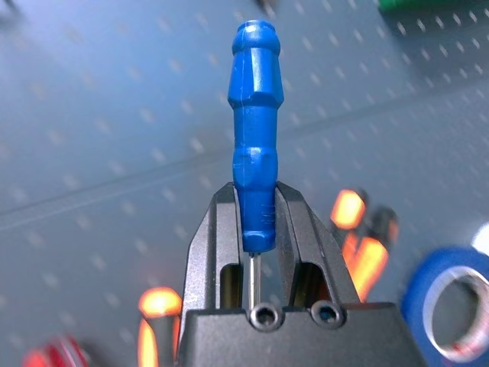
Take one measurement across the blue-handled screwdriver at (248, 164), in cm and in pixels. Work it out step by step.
Real size ≈ 1.8 cm
Edges: (233, 164), (277, 164)
Size in pixels = 277 − 233 = 44 px
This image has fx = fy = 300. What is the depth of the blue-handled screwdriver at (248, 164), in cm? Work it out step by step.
Depth = focal length × real size ÷ size in pixels = 300 × 1.8 ÷ 44 = 12.3 cm
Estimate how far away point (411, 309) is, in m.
0.266
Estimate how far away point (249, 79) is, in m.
0.116
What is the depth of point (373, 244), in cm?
24.2
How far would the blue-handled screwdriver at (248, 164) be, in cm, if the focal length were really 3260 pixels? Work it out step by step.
Depth = focal length × real size ÷ size in pixels = 3260 × 1.8 ÷ 44 = 133.4 cm
